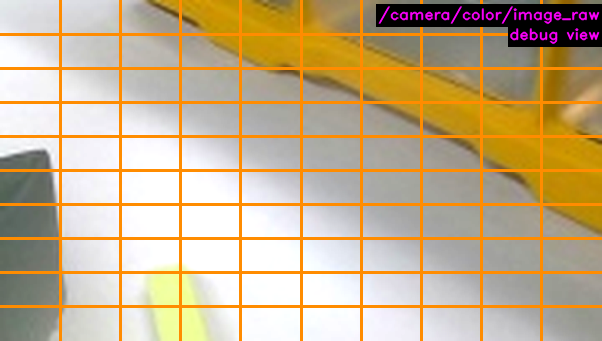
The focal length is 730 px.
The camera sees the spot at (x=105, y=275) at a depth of 0.240 meters.
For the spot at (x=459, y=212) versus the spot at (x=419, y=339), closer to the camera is the spot at (x=419, y=339).
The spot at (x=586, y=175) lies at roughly 0.234 meters from the camera.
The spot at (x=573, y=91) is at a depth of 0.242 meters.
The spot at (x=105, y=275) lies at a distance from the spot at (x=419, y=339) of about 0.102 meters.
